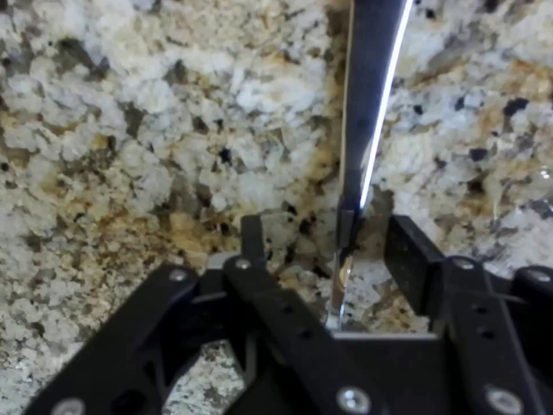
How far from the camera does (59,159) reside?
17.0cm

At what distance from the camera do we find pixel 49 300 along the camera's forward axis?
0.193 m

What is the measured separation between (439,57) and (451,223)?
0.206 ft

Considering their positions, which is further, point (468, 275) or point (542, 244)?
point (542, 244)

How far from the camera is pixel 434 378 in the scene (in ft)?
0.281

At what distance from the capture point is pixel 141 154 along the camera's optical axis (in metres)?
0.167

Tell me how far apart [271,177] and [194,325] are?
7.2cm

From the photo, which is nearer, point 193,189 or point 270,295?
point 270,295

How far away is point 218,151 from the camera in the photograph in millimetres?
165

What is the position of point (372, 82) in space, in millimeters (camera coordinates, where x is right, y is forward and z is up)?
(33, 150, 44)

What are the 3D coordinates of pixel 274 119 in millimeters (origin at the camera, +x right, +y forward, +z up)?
(-1, 160, 33)

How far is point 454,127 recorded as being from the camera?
15.8cm

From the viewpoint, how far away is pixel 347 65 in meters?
0.150

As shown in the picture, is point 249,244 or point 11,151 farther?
point 11,151

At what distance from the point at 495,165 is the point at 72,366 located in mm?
153

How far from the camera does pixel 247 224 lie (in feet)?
0.515

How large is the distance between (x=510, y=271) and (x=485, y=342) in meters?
0.103
